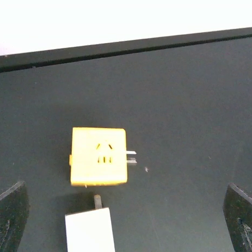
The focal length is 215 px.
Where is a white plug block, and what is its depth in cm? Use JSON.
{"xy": [90, 230], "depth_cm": 22.9}
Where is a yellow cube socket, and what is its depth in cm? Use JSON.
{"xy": [98, 156], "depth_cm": 22.5}
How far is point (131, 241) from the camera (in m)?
0.26
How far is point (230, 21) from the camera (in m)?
0.42
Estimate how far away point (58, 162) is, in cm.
27.1
